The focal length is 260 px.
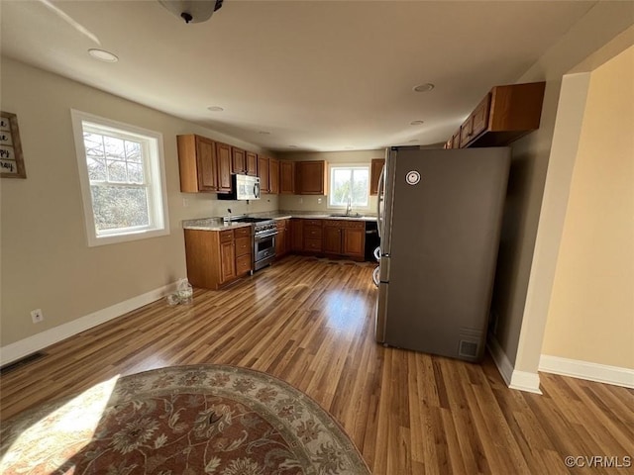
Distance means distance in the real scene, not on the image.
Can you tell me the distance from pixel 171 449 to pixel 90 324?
6.55ft

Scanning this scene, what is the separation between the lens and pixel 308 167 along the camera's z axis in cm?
592

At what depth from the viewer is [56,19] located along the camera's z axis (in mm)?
1526

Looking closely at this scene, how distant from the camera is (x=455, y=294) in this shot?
209 centimetres

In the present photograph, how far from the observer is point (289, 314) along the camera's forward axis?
9.81 ft

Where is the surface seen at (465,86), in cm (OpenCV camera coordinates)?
(138, -141, 238)

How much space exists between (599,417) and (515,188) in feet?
5.27

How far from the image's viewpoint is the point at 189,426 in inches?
60.2

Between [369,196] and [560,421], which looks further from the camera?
[369,196]

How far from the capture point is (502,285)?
2.19 meters

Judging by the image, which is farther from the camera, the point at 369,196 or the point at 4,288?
the point at 369,196

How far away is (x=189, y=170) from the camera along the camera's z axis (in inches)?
139

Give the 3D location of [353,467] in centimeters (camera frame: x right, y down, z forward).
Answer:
(18, 118, 131)

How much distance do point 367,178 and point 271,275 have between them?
10.5 feet

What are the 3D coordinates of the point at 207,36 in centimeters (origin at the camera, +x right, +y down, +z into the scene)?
(-71, -131, 166)

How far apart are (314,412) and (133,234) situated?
2.78m

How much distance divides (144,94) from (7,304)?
2229mm

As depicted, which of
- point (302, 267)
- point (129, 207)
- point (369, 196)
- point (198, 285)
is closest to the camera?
point (129, 207)

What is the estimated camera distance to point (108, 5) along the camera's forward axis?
1403 millimetres

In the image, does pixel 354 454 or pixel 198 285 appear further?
pixel 198 285

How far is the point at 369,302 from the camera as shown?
336cm

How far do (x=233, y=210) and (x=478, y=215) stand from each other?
399 cm

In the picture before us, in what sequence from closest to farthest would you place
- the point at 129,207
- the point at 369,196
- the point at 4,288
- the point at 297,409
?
1. the point at 297,409
2. the point at 4,288
3. the point at 129,207
4. the point at 369,196
